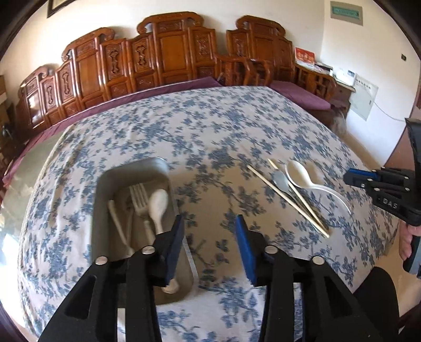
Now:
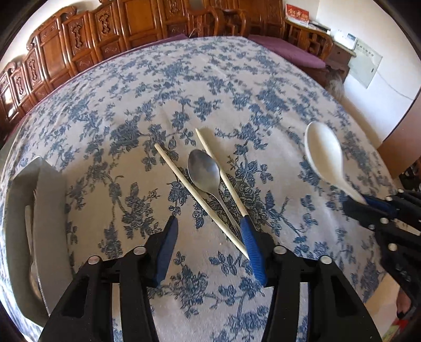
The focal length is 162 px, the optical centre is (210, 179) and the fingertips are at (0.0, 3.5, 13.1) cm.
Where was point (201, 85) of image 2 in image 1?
[259, 130]
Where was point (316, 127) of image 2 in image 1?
[330, 158]
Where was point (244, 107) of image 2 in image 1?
[289, 148]
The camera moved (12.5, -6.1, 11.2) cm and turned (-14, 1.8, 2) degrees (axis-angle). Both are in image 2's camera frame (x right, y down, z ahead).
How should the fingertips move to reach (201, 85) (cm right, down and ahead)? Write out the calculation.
In image 1: (259, 130)
Lens distortion: too large to triangulate
Depth by eye ~ 24.7 cm
Right of the camera ~ -1.4 cm
Down from the camera ~ -16.2 cm
Offset = (right, down, depth) - fingertips = (-1.4, -16.2, 24.7) - (0.0, 3.5, 13.1) = (-1.4, -19.7, 11.6) cm
Is that point where the fingertips would close? no
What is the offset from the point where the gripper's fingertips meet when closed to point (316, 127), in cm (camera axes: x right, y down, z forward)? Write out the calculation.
In image 1: (330, 158)
Lens distortion: too large to triangulate
Depth by eye ~ 12.7 cm
Right of the camera ~ 10.4 cm
Down from the camera ~ -5.0 cm
Offset = (right, down, depth) - fingertips = (10.4, -5.0, 12.7) - (0.0, 3.5, 13.1) = (10.4, -8.5, -0.4) cm
Is that point where the fingertips would close? no
